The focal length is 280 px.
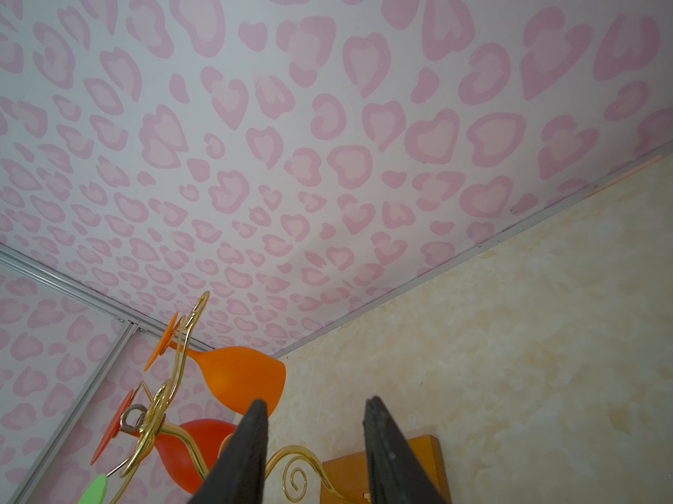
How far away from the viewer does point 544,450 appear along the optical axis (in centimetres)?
30.1

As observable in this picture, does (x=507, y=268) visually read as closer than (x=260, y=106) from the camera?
No

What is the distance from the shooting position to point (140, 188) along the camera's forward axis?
0.526m

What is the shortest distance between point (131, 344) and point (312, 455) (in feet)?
2.426

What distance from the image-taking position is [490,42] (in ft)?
1.089

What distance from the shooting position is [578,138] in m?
0.392

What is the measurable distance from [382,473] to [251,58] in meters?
0.430

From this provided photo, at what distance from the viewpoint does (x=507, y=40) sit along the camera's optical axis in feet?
1.083

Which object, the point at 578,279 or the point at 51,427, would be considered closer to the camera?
the point at 578,279

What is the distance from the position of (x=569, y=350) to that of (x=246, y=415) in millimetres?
378

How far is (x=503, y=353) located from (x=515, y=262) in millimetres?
127

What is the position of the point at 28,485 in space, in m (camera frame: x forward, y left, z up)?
(0.542, 0.657, -0.467)

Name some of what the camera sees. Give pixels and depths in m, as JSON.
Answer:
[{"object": "back wall", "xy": [305, 131], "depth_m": 0.419}]

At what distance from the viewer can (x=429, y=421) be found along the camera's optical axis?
15.79 inches

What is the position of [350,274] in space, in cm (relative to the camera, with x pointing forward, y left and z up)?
(60.8, -2.7, -4.5)

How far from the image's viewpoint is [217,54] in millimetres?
364

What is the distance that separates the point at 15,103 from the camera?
436 mm

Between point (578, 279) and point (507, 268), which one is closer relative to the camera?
point (578, 279)
